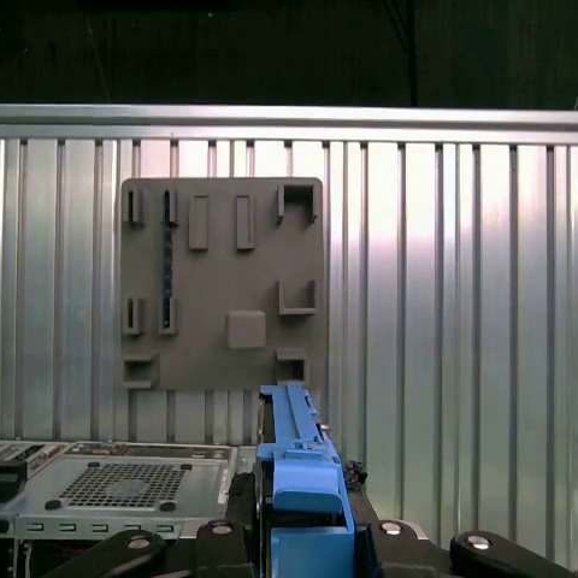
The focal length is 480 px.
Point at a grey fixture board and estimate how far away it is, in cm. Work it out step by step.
Position in the image: (222, 255)
Opposite edges: (222, 180), (222, 388)
Span in the image = 388 − 180 = 208 px
True span ≈ 21.2 cm
Depth = focal length × true span ÷ span in the image = 480 × 21.2 ÷ 208 = 48.9 cm
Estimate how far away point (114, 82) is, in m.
1.297
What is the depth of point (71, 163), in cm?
49.2
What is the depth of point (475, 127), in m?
0.497
